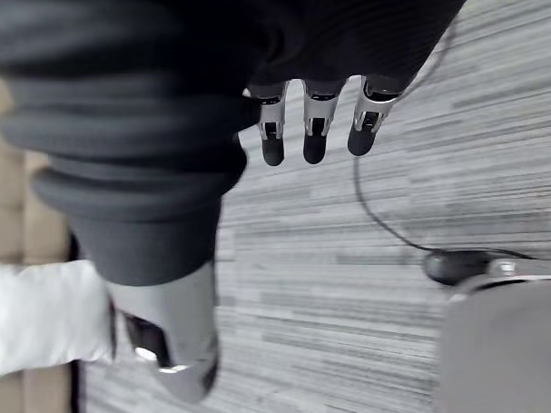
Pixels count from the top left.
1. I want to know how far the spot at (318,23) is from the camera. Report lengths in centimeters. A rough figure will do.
5 centimeters
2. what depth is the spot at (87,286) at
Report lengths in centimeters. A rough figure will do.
101 centimeters
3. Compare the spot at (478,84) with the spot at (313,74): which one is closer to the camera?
the spot at (313,74)
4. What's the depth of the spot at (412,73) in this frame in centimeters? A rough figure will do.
9 centimeters
